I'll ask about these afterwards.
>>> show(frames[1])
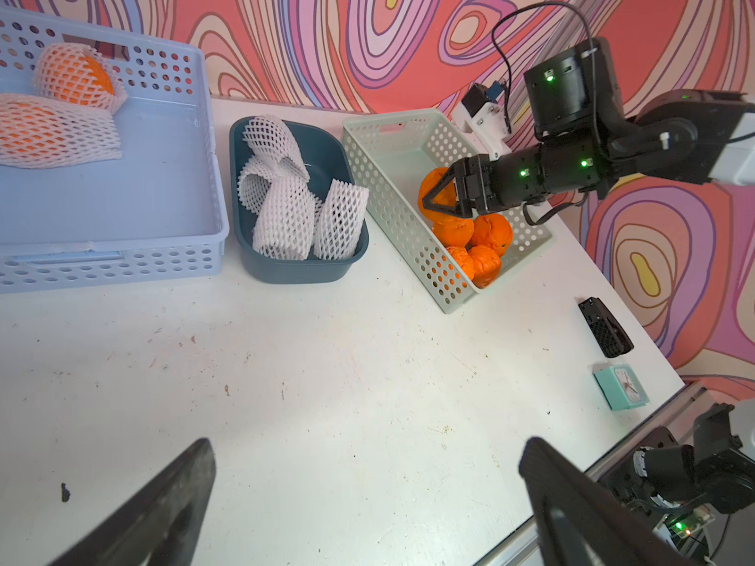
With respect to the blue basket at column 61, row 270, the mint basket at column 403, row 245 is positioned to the right in the frame.
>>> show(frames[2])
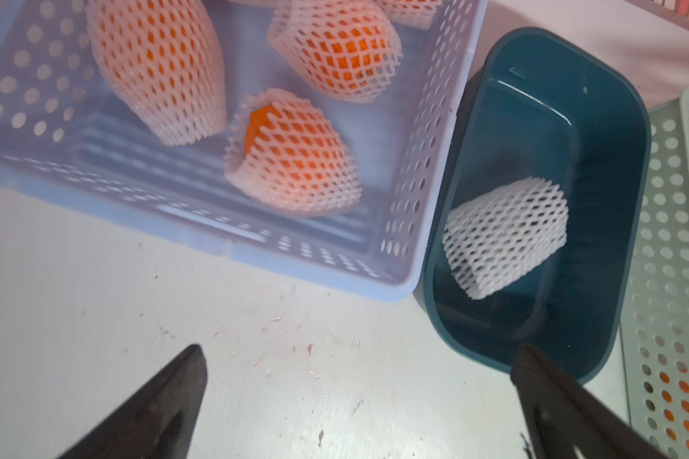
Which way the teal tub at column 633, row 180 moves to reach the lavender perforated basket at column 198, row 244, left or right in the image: left.
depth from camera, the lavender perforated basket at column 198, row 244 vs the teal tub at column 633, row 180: closer
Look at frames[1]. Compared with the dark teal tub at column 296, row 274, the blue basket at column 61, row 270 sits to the left in the photo.
